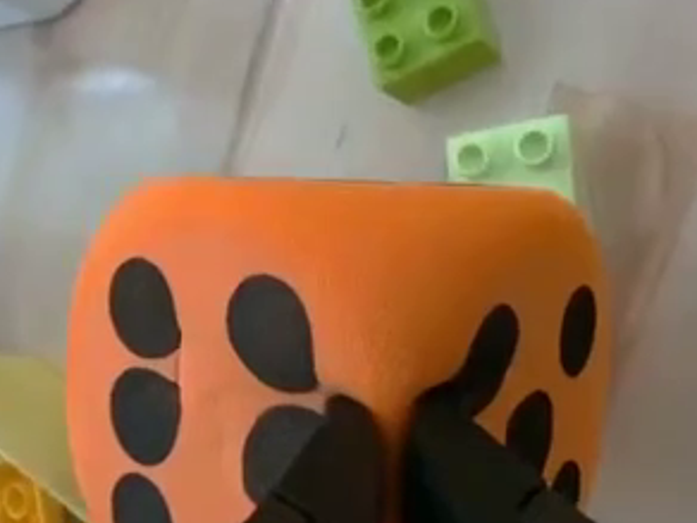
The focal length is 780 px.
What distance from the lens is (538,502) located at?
0.239ft

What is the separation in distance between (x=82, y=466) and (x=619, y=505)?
5.33 inches

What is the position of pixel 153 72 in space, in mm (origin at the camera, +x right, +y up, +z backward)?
(-72, 70, -285)

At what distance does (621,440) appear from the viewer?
0.657 ft

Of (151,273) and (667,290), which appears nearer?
(151,273)

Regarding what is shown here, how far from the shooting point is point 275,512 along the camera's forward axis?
0.227 ft

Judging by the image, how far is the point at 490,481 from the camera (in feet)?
0.252

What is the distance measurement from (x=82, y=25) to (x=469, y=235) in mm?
246

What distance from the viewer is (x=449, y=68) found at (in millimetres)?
217

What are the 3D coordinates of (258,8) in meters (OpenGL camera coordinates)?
(-0.031, 0.085, -0.263)

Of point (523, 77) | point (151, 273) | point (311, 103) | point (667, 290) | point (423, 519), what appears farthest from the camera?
point (311, 103)

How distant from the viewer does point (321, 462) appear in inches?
3.19

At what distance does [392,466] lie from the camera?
0.090 metres

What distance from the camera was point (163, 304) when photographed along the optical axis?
0.122 meters

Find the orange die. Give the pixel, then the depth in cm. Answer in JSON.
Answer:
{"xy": [332, 368], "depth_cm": 10.3}

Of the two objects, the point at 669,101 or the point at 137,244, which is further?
the point at 669,101

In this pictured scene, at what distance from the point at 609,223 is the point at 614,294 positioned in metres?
0.019
